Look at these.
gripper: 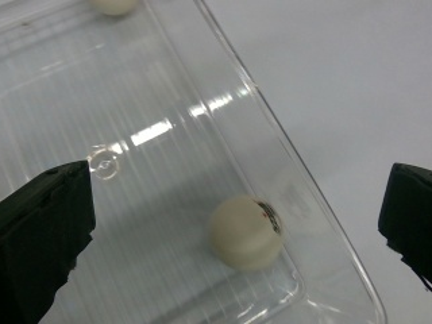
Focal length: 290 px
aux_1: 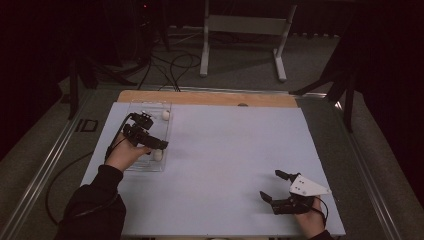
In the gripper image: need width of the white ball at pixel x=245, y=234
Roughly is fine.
4 centimeters
